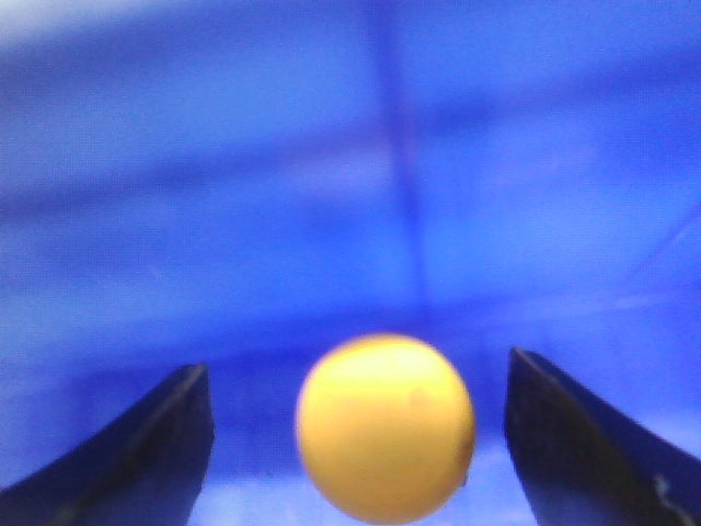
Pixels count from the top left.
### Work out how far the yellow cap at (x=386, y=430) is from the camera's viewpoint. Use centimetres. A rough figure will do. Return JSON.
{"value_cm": 11}

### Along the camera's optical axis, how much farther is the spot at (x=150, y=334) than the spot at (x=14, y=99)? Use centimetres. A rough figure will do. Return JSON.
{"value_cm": 8}

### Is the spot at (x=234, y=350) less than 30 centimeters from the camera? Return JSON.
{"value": true}

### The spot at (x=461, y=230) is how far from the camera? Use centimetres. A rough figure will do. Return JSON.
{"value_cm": 11}

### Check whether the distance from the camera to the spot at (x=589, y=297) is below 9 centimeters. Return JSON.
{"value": false}

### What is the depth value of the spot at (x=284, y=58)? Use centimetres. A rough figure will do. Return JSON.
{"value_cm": 6}

